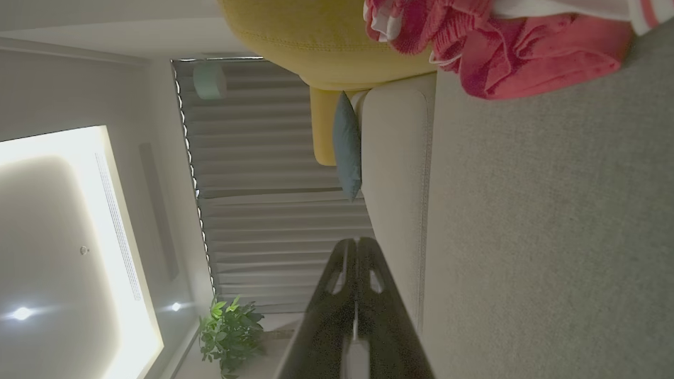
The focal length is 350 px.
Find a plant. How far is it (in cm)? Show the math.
Pixel: (231, 330)
Endpoints: (203, 357), (255, 312)
Apparent size = √((255 - 203)² + (357 - 312)²) = 69 px
Physical size ≈ 67.0 cm
Depth = focal length · physical size / apparent size = 350 · 67.0 / 69 = 339.9 cm
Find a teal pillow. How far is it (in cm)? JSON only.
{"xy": [348, 141], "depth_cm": 177.0}
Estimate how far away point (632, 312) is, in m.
0.138
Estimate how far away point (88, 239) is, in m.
2.648
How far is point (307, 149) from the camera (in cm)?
386.4
